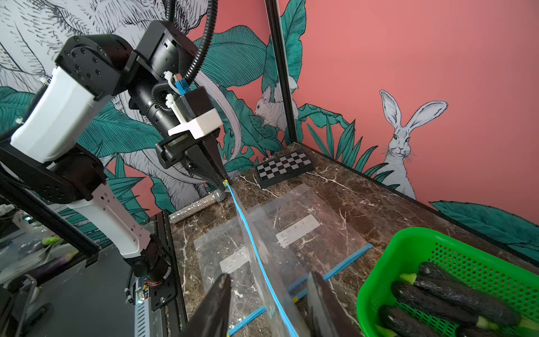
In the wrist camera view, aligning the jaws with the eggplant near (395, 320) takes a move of 24.5cm right and 30.6cm down.
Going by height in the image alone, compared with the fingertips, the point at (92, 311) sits lower.
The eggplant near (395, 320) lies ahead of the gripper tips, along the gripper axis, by 14.5cm.
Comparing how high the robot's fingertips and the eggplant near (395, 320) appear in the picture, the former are higher.
